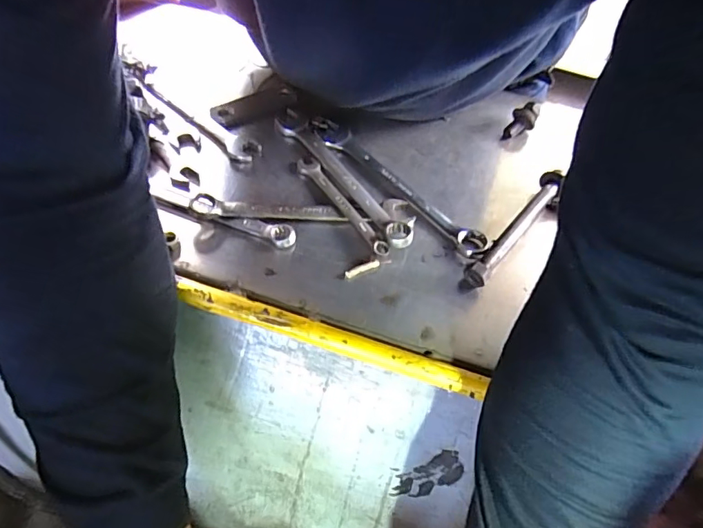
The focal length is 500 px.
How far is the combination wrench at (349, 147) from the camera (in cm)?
41.4
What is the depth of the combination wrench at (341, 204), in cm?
39.0
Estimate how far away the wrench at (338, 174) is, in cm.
40.7
